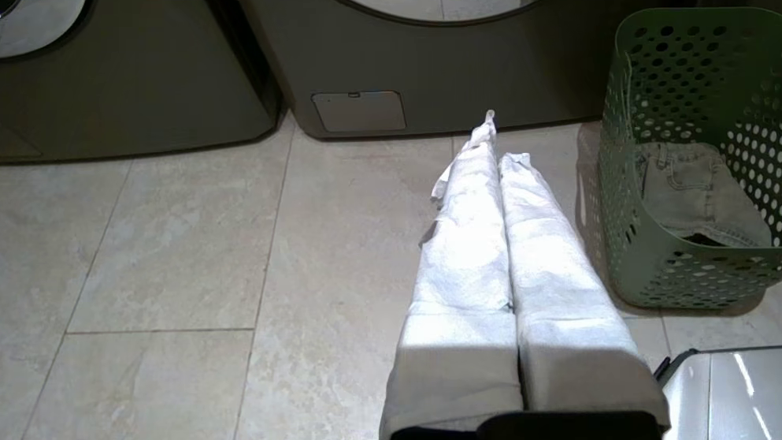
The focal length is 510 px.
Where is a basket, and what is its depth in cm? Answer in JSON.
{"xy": [720, 72], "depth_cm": 78.4}
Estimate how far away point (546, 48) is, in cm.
80.7
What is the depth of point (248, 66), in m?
0.87
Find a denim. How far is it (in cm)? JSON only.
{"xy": [698, 204], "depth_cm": 76.7}
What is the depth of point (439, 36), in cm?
77.4
